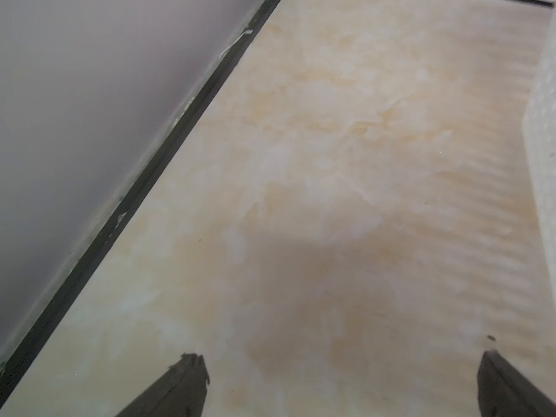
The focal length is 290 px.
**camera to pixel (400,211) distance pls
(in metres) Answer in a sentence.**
From where the picture was taken, pixel (400,211) is about 0.185 m away.

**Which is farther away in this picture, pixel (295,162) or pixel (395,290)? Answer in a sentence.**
Between pixel (295,162) and pixel (395,290), the one lying at greater depth is pixel (295,162).

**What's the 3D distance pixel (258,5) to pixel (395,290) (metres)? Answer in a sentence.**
The vector from pixel (258,5) to pixel (395,290) has a length of 0.383 m.

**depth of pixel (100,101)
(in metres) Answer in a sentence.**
The distance between the lens and pixel (100,101) is 0.261 m.

